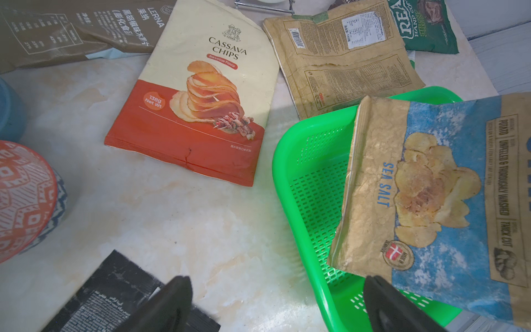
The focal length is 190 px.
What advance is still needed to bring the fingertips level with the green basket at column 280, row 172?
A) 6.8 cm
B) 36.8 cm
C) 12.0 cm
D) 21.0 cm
C
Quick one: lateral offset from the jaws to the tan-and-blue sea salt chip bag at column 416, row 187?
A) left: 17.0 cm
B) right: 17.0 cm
B
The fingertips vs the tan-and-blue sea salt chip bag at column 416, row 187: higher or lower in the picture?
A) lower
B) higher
A
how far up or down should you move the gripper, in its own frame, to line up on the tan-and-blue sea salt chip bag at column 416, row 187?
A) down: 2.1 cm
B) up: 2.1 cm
A
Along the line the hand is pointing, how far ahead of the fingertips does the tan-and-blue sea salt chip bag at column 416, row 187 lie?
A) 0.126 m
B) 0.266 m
A
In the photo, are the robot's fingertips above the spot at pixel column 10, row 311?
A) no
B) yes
B
